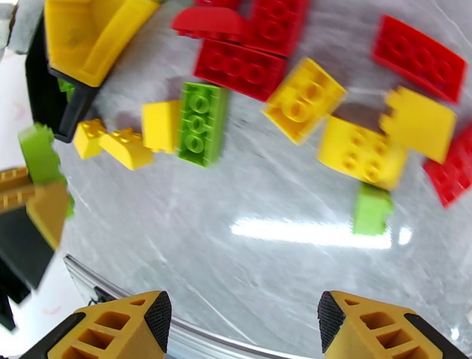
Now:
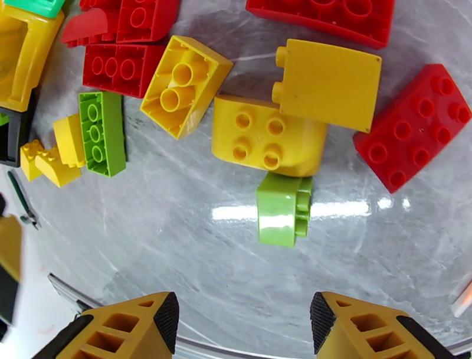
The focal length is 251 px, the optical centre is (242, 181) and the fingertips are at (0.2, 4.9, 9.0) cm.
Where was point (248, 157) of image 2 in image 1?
[354, 169]
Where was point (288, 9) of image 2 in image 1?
[398, 63]
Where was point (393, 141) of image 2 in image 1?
[452, 171]
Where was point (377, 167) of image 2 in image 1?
[439, 188]
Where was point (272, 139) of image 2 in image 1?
[376, 158]
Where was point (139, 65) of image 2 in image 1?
[266, 73]
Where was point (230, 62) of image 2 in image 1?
[346, 91]
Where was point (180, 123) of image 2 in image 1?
[300, 132]
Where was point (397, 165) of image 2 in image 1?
[451, 188]
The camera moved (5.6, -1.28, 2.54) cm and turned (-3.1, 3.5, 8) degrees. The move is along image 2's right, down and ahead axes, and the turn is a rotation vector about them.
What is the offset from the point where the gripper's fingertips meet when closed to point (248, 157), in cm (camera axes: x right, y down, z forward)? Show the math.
In image 1: (354, 169)
Lens distortion: too large to triangulate
Estimated depth ≈ 12.4 cm
Right of the camera = (x - centre x) · depth / focal length = (248 - 242) · 12.4 / 251 = 0.3 cm
Down from the camera = (y - centre y) · depth / focal length = (157 - 181) · 12.4 / 251 = -1.2 cm
Offset = (right, down, depth) - fingertips = (0.3, -1.2, 12.4) - (0.2, 4.9, 9.0) = (0.1, -6.1, 3.4) cm
Is that point where the fingertips would close? no
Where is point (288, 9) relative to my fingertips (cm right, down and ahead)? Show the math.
In image 1: (398, 63)
Lens distortion: too large to triangulate
Estimated depth ≈ 8.8 cm
Right of the camera ≈ 2.0 cm
Down from the camera ≈ -7.5 cm
Offset = (right, down, depth) - fingertips = (2.0, -7.5, 8.8) - (0.2, 4.9, 9.0) = (1.8, -12.4, -0.2) cm
Is that point where the fingertips would close? no
